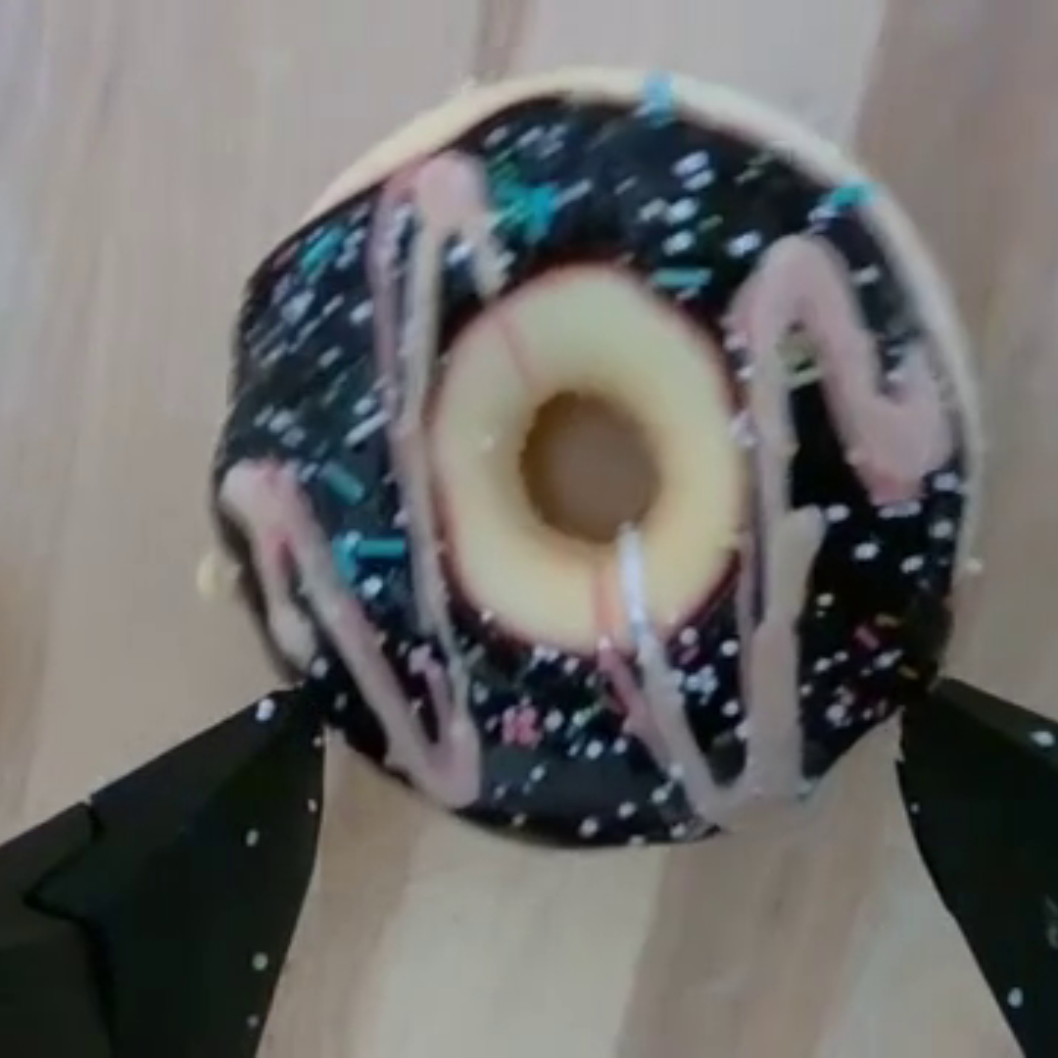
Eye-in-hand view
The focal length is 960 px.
Q: Would you say the chocolate donut at (x=592, y=456) is wider than 6.8 inches? (yes/no)
A: no
Q: Let me know the depth of the chocolate donut at (x=592, y=456). (in inches)
A: 3.9
